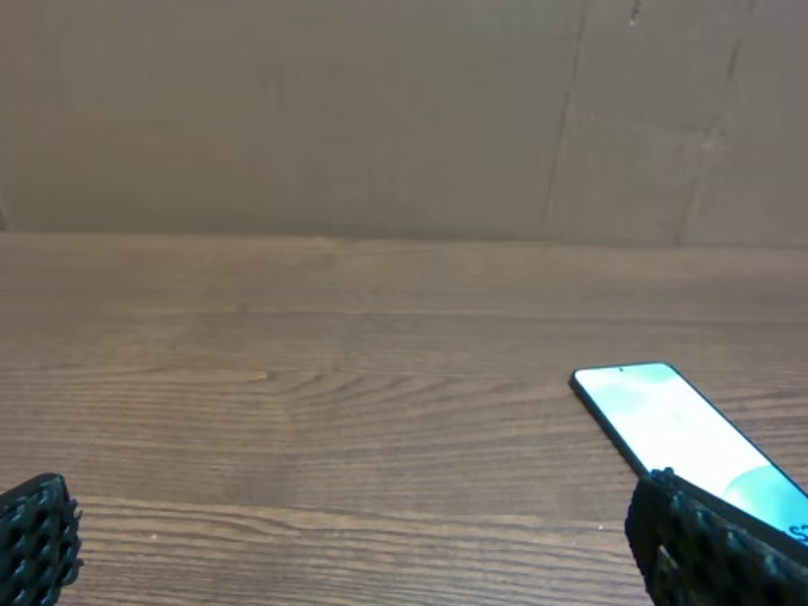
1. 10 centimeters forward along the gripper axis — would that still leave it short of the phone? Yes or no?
Yes
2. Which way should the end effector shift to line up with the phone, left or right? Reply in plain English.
The phone? right.
